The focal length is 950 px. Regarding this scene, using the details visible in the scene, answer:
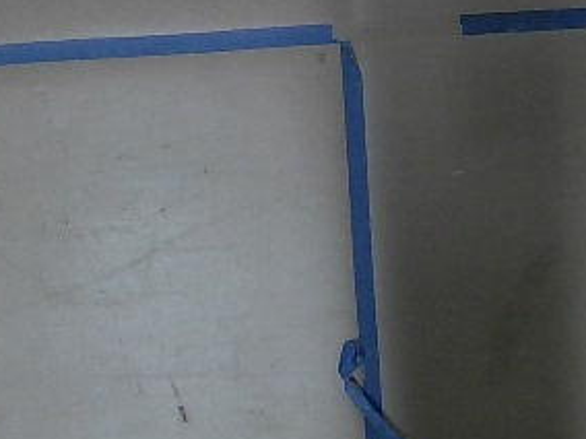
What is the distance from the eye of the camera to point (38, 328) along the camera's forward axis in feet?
1.691

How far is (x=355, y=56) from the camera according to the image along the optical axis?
0.480 m

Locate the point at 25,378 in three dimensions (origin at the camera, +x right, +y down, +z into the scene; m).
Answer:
(-0.141, 0.084, 0.521)

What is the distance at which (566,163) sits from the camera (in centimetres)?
48.4

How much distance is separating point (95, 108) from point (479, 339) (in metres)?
0.233

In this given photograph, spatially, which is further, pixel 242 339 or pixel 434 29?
pixel 242 339

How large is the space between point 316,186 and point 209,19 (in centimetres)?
9.9

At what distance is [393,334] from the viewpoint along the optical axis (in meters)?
0.507

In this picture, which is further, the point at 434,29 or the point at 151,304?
the point at 151,304

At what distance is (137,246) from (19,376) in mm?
96

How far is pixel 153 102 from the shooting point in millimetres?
490

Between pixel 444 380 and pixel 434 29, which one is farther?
pixel 444 380

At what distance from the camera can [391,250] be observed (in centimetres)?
49.8

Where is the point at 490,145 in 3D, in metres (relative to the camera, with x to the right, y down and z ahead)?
(0.101, -0.038, 0.485)

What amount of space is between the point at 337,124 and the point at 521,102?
9.5 cm

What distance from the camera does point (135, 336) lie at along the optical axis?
514 mm

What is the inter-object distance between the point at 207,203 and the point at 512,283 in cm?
16.6

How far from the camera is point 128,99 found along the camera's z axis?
49.0cm

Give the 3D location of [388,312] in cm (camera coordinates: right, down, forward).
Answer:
(5.1, 4.9, 50.4)

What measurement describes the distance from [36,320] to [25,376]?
0.032m

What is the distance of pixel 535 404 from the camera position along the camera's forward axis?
510 mm
